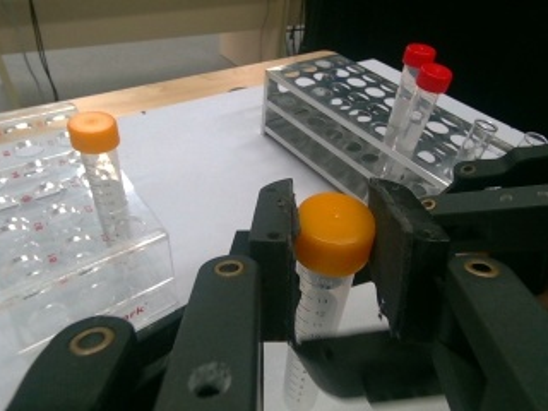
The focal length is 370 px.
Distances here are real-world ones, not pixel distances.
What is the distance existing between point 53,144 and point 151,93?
273mm

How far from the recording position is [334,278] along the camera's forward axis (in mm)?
97

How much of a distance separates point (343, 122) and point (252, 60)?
1.765 m

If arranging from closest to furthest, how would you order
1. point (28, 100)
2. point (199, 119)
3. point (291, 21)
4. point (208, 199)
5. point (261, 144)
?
point (208, 199)
point (261, 144)
point (199, 119)
point (28, 100)
point (291, 21)

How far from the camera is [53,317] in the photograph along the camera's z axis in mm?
183

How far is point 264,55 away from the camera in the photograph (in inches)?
71.01

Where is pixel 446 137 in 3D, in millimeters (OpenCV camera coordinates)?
(139, -55, 293)

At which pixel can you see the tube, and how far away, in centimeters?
(319,300), 10.3 centimeters

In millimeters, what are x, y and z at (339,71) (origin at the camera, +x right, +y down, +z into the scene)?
(67, -135, 371)

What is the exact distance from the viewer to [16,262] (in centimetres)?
17.6

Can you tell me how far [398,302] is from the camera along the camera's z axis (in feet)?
0.253

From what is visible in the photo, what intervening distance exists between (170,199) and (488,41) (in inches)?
40.43

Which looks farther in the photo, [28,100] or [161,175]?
[28,100]

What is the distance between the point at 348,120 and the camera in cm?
30.2

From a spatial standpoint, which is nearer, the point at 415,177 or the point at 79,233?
the point at 79,233

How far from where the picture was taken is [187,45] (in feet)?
7.806

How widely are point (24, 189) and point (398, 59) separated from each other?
4.183 feet

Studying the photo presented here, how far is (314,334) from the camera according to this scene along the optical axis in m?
0.116
